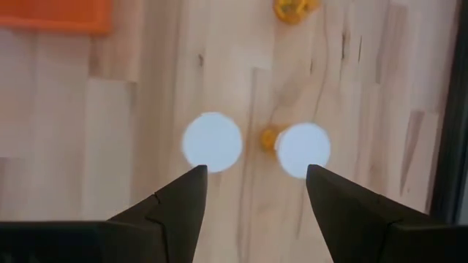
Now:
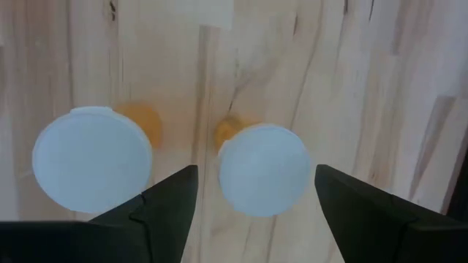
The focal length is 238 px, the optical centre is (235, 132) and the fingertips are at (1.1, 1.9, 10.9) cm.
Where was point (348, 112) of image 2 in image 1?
[349, 124]
